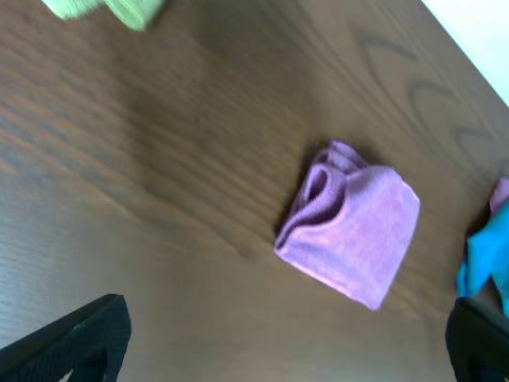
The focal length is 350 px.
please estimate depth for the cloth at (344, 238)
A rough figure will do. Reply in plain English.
I'd say 311 mm.
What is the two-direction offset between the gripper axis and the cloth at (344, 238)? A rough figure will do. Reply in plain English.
The gripper should go 54 mm to the right and 102 mm down.
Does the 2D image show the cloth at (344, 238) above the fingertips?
Yes.
